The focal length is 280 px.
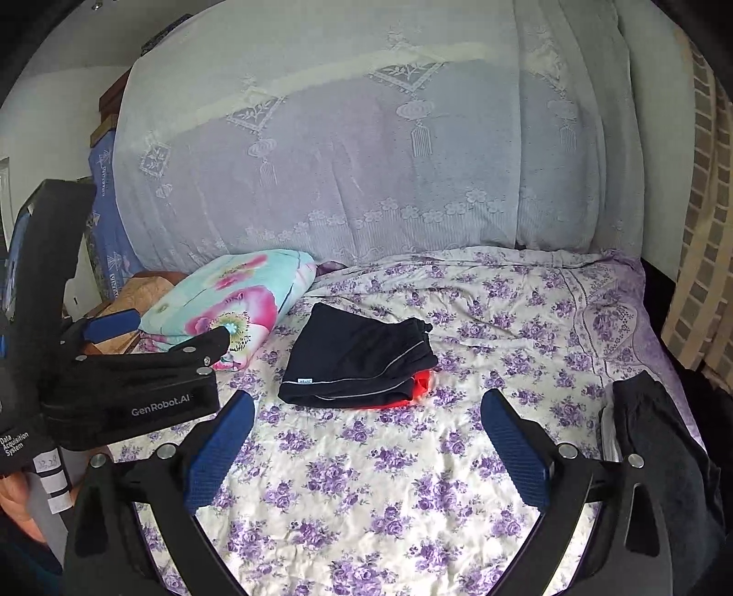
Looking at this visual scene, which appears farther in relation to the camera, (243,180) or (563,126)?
(243,180)

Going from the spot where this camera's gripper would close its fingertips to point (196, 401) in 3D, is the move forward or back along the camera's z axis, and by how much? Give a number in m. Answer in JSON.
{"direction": "back", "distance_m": 0.024}

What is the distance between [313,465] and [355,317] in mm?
303

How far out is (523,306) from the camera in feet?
1.941

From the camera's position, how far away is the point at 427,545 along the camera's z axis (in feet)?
0.844

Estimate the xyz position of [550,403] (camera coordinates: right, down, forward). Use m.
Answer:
(0.335, 0.169, 0.420)

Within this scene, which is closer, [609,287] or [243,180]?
[609,287]

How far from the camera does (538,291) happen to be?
58.9 cm

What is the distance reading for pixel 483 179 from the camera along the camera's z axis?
589 millimetres

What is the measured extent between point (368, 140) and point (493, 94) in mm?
348

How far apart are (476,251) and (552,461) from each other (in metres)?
0.675

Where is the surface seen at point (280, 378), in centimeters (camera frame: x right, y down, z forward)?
(-18.1, 13.9, 55.0)

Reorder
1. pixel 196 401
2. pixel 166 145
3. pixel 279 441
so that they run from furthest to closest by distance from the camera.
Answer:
pixel 166 145 > pixel 279 441 > pixel 196 401

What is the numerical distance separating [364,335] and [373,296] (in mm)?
218

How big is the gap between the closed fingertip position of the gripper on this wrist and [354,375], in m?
0.352

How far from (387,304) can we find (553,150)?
59.8 centimetres

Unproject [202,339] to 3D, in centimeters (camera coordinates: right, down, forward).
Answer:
(-9.5, 1.6, 14.1)

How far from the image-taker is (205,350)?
13.6 cm

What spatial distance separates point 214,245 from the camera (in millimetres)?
903

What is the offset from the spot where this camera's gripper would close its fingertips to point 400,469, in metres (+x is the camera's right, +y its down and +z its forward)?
(0.046, 0.194, 0.236)

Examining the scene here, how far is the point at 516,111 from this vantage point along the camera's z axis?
0.482 meters

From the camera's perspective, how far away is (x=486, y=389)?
485 millimetres

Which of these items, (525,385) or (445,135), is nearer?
(525,385)

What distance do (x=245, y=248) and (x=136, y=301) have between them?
18.07 inches

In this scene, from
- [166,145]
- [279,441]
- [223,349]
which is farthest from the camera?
[166,145]

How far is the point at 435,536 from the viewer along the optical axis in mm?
269

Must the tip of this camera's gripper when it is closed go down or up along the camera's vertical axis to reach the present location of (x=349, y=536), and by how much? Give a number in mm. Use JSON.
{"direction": "down", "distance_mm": 254}
